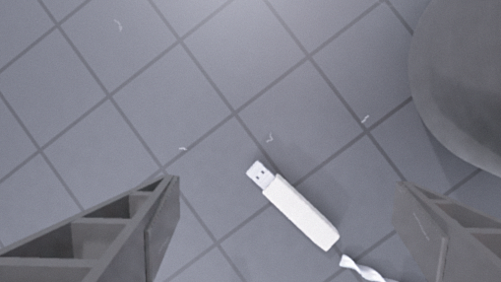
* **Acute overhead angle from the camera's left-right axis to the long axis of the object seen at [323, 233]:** 43 deg
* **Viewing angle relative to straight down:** 7 deg
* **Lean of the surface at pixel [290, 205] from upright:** 90 deg
